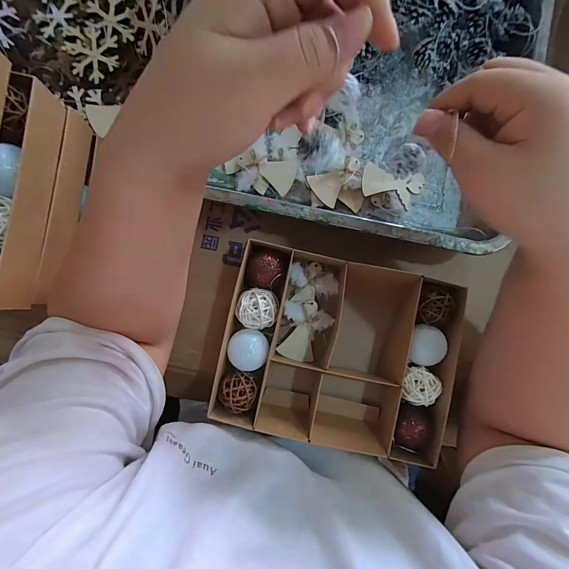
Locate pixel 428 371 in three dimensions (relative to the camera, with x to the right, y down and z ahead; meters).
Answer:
(0.131, 0.079, 0.292)

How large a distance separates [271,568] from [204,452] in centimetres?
8.6

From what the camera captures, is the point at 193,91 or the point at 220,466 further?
the point at 220,466

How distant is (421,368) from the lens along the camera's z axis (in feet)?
0.967

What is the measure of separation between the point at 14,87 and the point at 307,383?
33.0 centimetres

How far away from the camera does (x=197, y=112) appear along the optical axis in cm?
13.7

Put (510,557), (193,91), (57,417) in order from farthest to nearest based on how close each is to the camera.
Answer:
1. (510,557)
2. (57,417)
3. (193,91)

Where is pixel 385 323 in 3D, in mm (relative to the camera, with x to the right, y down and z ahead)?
(100, 39, 319)

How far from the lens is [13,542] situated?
0.125 metres

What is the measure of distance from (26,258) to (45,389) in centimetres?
10.7

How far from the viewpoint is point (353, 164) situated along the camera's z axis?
32.3 cm

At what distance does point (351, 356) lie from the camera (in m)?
0.328

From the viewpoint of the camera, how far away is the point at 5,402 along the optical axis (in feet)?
0.591

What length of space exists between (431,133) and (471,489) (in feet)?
0.832

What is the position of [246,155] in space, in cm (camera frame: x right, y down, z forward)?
(-3.8, -13.1, 32.5)

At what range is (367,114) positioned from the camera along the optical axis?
34.3cm

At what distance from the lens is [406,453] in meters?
0.288

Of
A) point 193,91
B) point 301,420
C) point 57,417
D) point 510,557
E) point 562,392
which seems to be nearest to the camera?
point 193,91

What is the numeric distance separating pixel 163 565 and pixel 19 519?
69 millimetres

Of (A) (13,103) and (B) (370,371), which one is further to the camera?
(B) (370,371)

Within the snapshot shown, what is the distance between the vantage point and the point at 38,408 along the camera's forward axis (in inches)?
6.98

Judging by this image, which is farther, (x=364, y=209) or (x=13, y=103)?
(x=364, y=209)

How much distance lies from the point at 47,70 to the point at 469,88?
40.1cm
